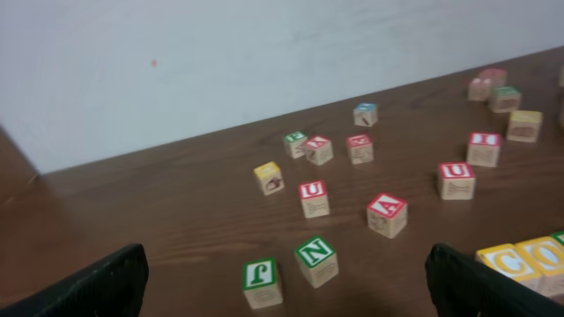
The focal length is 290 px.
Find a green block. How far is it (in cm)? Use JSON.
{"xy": [315, 250], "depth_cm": 26.5}
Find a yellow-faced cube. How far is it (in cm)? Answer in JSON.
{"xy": [267, 172], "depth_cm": 39.3}
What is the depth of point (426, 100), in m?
0.530
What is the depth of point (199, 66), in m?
0.559
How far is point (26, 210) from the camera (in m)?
0.522
